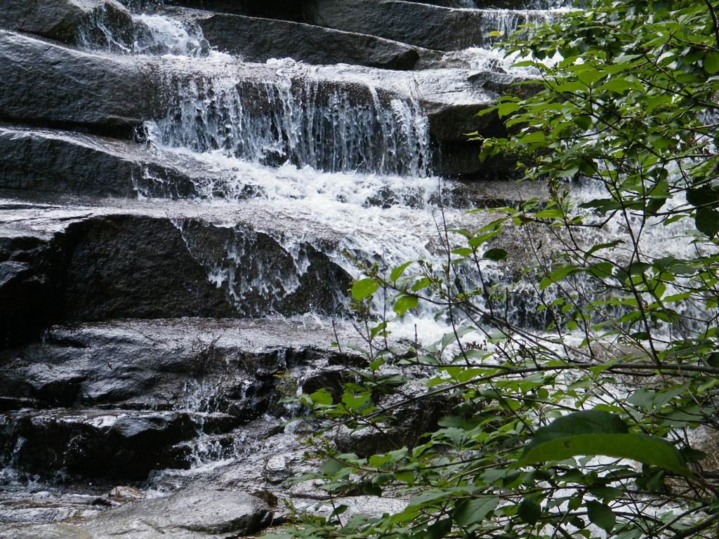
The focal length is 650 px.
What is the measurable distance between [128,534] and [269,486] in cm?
129

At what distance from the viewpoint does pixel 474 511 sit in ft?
4.27

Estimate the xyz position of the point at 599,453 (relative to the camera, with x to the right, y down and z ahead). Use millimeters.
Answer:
(228, 175, 621)

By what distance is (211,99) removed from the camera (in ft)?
35.0

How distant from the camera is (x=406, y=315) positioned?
25.0ft

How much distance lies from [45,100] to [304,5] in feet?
28.2

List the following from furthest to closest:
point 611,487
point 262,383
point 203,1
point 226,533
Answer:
point 203,1
point 262,383
point 226,533
point 611,487

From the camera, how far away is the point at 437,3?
17891 millimetres

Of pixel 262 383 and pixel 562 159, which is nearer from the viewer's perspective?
pixel 562 159

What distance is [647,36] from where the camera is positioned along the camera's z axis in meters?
2.24

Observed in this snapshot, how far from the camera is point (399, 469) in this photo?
1.65 m

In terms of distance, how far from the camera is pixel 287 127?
10.9 metres

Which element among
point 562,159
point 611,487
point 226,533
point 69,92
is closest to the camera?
point 611,487

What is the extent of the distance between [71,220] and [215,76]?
4756mm

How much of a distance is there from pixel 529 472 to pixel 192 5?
17.0m

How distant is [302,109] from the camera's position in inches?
433

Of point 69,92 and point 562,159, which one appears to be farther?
point 69,92

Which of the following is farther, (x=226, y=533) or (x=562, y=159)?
(x=226, y=533)

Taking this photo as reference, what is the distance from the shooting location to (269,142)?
10789 millimetres

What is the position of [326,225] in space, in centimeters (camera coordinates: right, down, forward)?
(-43, -57, 841)

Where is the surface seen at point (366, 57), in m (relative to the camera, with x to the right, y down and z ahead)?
(0.16, -4.55, 13.98)

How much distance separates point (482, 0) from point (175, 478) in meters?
16.8

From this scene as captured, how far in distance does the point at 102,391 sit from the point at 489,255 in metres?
4.86
